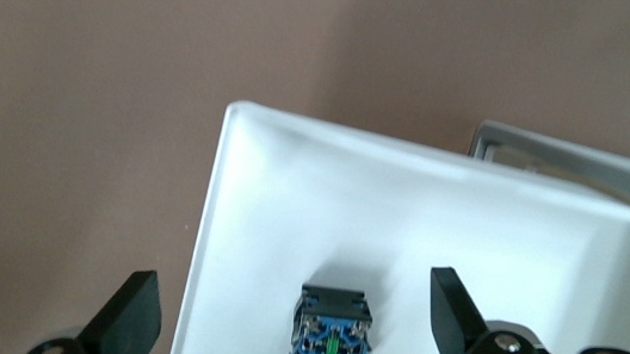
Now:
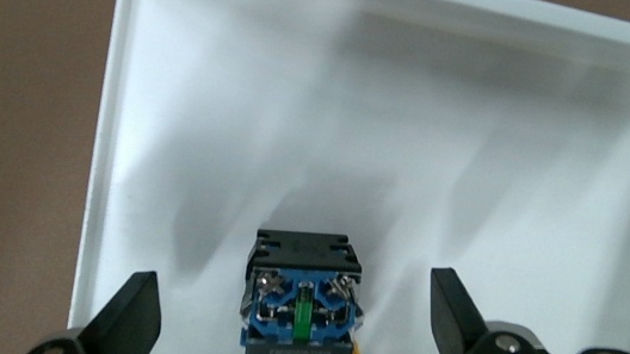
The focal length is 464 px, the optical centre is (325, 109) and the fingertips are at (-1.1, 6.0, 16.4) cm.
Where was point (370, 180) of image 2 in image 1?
[381, 257]
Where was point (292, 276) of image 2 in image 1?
[326, 321]
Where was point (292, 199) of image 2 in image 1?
[327, 267]
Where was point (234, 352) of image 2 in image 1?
out of view
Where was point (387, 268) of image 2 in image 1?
[390, 318]
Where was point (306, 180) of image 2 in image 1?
[336, 255]
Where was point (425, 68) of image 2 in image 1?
[420, 187]
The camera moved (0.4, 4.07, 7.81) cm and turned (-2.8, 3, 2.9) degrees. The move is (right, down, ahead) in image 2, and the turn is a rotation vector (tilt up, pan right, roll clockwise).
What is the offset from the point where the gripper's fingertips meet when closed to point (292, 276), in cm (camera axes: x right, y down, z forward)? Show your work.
Match in image 1: (326, 321)
Lens distortion: small, but there's too little parallax to triangulate reliably
Depth ~ 13.9 cm
Right of the camera = (x - centre x) * depth / focal length = (292 - 325) * 13.9 / 464 = -1.0 cm
Down from the camera = (y - centre y) * depth / focal length = (276 - 109) * 13.9 / 464 = 5.0 cm
From the fingertips = (right, down, depth) - fingertips = (-1.0, 5.0, 13.9) - (-1.1, 6.0, 16.4) = (0.1, -1.0, -2.5) cm
Between the fingers? maybe
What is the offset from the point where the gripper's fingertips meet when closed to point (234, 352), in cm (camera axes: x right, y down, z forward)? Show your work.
Match in image 1: out of view, so can't triangulate
Depth ~ 17.5 cm
Right of the camera ~ -3.5 cm
Down from the camera ~ 9.3 cm
From the fingertips = (right, down, depth) - fingertips = (-3.5, 9.3, 17.5) - (-1.1, 6.0, 16.4) = (-2.4, 3.3, 1.1) cm
Between the fingers? no
